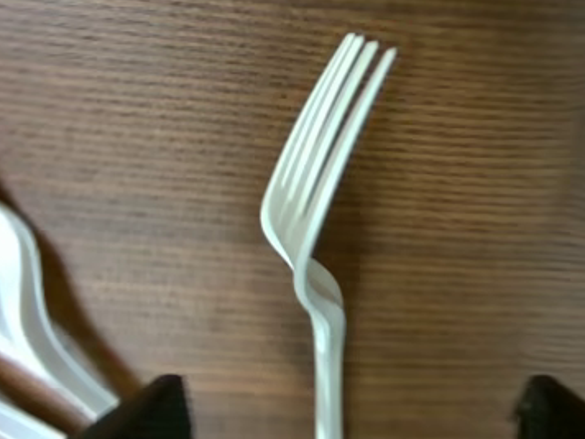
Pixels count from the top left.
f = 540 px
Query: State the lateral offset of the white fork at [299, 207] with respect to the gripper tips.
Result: From here, 1.2 centimetres left.
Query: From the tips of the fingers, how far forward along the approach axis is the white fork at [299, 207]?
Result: 3.4 centimetres ahead.
